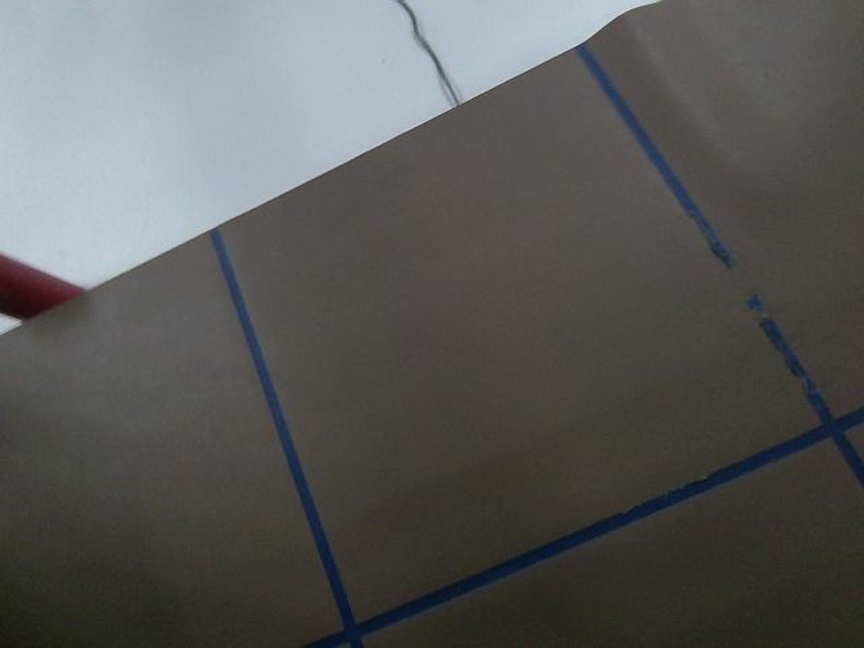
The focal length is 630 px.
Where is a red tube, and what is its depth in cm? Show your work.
Location: (31, 290)
Edges: (23, 317), (42, 271)
Size in pixels = sqrt((42 - 23)^2 + (317 - 271)^2) = 50 px
Real size ≈ 5.2 cm
Distance from the camera = focal length * real size / size in pixels = 630 * 5.2 / 50 = 65.5 cm
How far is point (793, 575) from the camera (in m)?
0.442
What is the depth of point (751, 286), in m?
0.502
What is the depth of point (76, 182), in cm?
80.5
